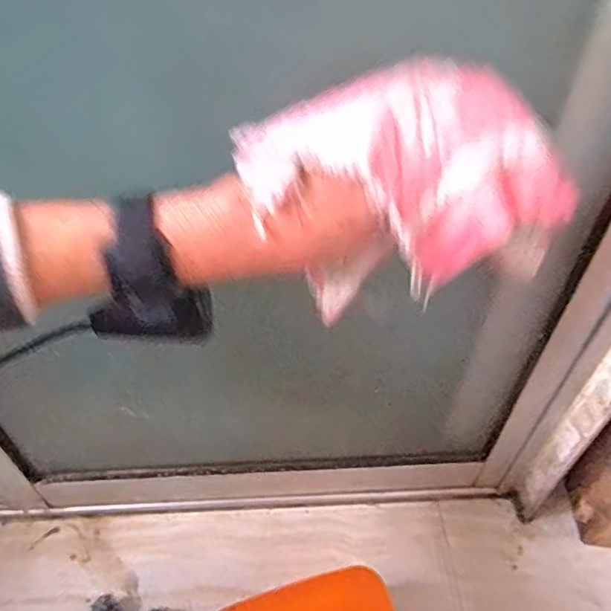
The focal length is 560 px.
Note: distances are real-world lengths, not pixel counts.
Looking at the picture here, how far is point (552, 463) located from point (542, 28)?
0.48m

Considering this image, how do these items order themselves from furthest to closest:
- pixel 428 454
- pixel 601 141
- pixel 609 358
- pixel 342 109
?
pixel 428 454
pixel 609 358
pixel 601 141
pixel 342 109

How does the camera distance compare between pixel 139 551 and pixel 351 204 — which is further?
pixel 139 551

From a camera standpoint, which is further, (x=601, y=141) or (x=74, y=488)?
(x=74, y=488)

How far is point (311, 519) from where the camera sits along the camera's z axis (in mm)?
719

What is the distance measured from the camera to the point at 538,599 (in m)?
0.66

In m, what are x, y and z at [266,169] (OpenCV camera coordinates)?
(-0.022, -0.075, 0.312)

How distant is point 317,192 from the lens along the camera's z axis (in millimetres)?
316

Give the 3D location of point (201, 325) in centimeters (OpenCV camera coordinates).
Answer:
(-6.4, 1.2, 34.5)

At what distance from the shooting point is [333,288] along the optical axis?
40.5cm

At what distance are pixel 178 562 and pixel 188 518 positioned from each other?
53mm

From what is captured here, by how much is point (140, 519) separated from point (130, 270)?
1.700 feet

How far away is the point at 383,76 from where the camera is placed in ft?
1.02

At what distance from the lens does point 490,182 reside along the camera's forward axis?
339mm

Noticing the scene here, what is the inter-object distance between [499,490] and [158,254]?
0.60 meters

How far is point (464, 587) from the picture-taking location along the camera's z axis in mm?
671

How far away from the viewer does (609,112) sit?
360mm

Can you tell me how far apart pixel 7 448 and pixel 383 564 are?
45.8 centimetres

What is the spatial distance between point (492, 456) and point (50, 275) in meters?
0.57

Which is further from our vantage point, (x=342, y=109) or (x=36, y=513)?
(x=36, y=513)

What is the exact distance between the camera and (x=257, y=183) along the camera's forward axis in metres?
0.31

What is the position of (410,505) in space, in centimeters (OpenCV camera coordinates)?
(13.7, 26.1, 73.4)

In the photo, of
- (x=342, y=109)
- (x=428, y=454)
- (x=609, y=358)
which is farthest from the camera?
(x=428, y=454)
